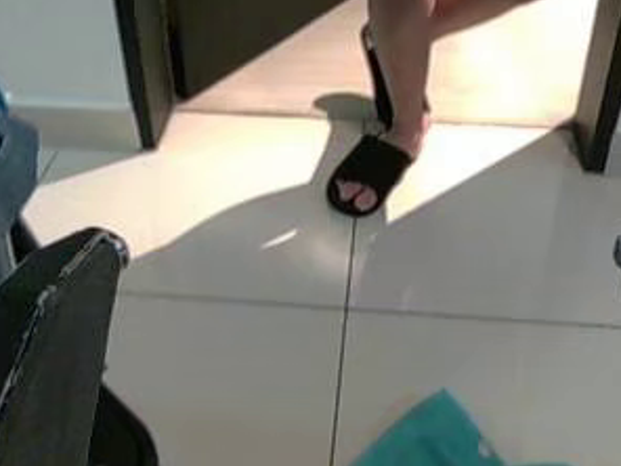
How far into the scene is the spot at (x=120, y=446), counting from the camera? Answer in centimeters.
Looks like 63 cm.
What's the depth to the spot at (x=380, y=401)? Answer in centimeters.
Somewhere near 112 cm.
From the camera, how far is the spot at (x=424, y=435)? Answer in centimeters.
The spot at (x=424, y=435) sits about 106 cm away.
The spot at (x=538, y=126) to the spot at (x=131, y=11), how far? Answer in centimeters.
The distance is about 74 cm.
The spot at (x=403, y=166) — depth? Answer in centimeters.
Around 141 cm.
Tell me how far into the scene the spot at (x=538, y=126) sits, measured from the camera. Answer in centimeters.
That's 154 cm.
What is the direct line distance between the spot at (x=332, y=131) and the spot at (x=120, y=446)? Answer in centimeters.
It comes to 100 cm.
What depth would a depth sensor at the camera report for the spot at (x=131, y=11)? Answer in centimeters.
Roughly 136 cm from the viewpoint.
